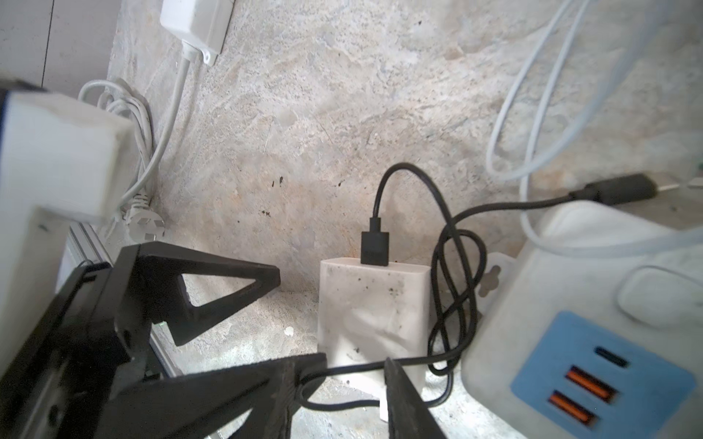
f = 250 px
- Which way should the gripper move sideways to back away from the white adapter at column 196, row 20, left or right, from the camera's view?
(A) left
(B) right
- (B)
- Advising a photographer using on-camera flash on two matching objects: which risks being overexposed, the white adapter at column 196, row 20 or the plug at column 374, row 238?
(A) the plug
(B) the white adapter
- (A)
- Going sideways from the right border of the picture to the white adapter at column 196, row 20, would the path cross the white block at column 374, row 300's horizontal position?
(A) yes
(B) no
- (A)
